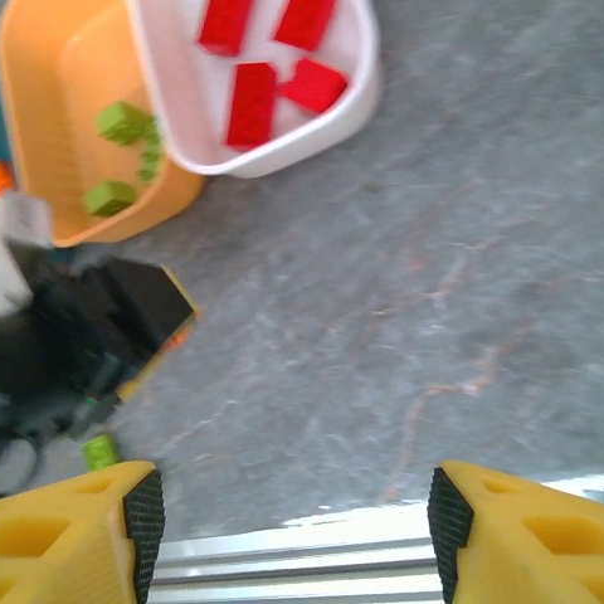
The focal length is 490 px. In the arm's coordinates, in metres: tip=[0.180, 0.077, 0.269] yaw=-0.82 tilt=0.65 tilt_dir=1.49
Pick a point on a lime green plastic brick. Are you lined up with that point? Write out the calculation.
Lime green plastic brick: pixel (125, 125)
Spot straight below the gripper: (472, 354)
Error right in the image ~ -0.278 m
Error up in the image ~ 0.188 m
Image right, in the arm's axes = (cos(yaw), sin(yaw)) = (cos(-0.82), sin(-0.82)) = (0.682, -0.731)
Image up, in the arm's axes = (-sin(yaw), cos(yaw)) = (0.731, 0.682)
Move = error right * image right + error up * image up = -0.278 * (0.682, -0.731) + 0.188 * (0.731, 0.682) = (-0.052, 0.331) m
Goal = tip + move = (0.180, 0.077) + (-0.052, 0.331) = (0.128, 0.408) m
Length of the move = sqrt((-0.052)**2 + 0.331**2) = 0.335 m
Lined up (within 0.02 m)? 0.335 >= 0.02, so no
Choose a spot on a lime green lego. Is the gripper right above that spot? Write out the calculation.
Lime green lego: pixel (110, 198)
Spot straight below the gripper: (472, 354)
Error right in the image ~ -0.290 m
Error up in the image ~ 0.126 m
Image right, in the arm's axes = (cos(yaw), sin(yaw)) = (cos(-0.82), sin(-0.82)) = (0.682, -0.731)
Image up, in the arm's axes = (-sin(yaw), cos(yaw)) = (0.731, 0.682)
Move = error right * image right + error up * image up = -0.290 * (0.682, -0.731) + 0.126 * (0.731, 0.682) = (-0.106, 0.298) m
Goal = tip + move = (0.180, 0.077) + (-0.106, 0.298) = (0.074, 0.375) m
Length of the move = sqrt((-0.106)**2 + 0.298**2) = 0.316 m
Lined up (within 0.02 m)? 0.316 >= 0.02, so no
